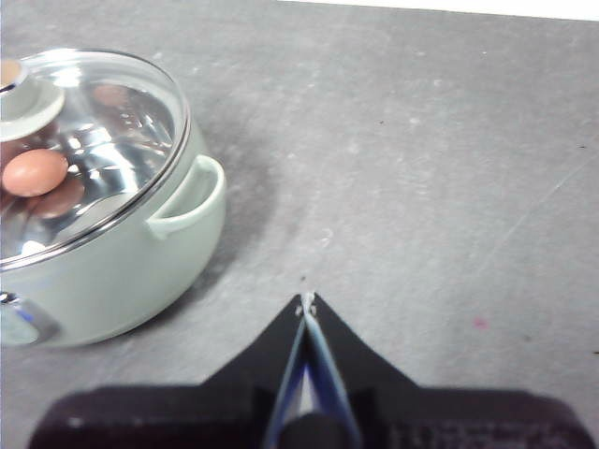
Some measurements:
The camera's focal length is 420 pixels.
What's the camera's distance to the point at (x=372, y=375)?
0.082 m
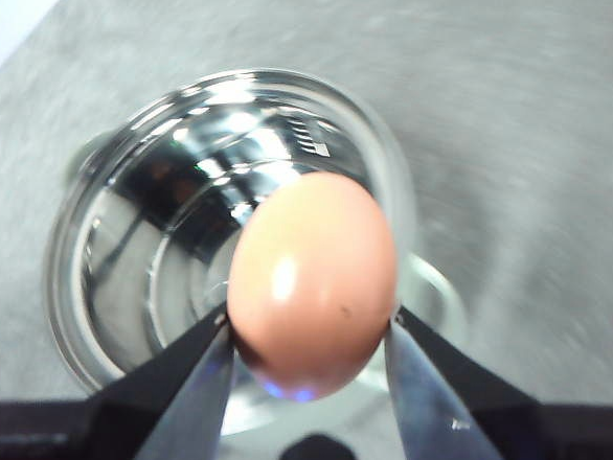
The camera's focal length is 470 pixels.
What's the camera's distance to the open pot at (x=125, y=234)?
0.364 m
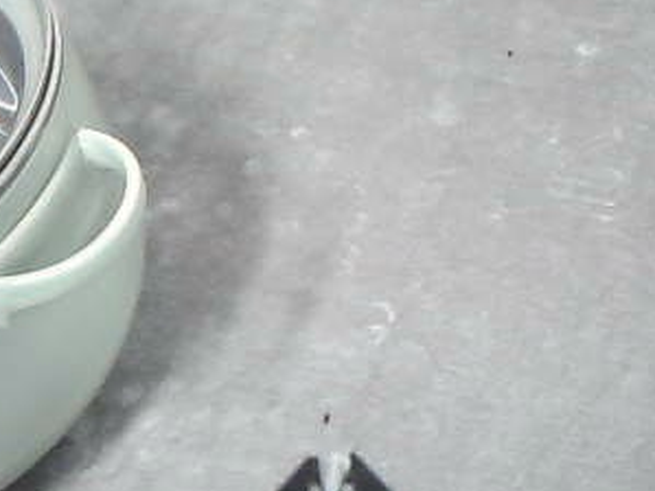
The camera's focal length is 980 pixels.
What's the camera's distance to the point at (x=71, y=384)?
0.360 m
